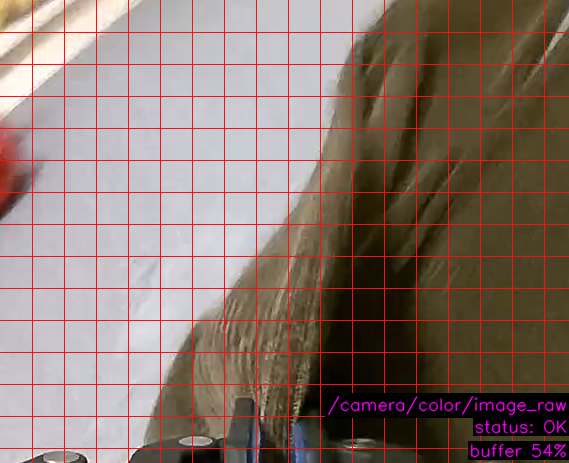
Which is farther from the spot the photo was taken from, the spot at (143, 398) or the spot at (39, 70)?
the spot at (39, 70)
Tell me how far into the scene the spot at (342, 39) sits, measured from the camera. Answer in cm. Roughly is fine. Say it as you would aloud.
sixty-three centimetres
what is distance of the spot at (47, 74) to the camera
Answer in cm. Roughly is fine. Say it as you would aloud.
one hundred thirty-three centimetres
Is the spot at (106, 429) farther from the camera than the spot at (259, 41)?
no
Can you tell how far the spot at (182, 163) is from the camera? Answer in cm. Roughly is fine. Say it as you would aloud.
fifty-nine centimetres
